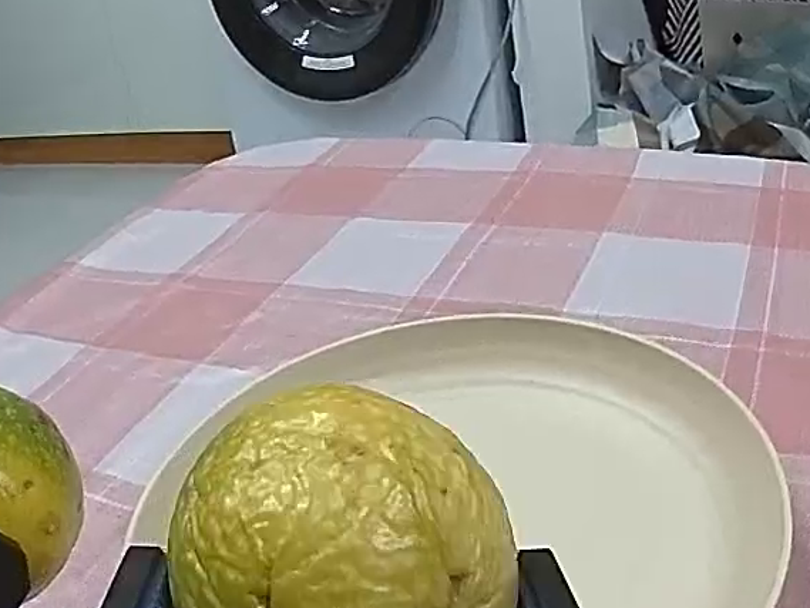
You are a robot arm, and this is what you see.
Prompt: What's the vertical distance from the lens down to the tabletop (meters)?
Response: The camera is at 0.198 metres.

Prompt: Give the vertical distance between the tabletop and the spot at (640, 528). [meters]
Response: Its height is 0.000 metres.

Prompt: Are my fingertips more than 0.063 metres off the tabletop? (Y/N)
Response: Y

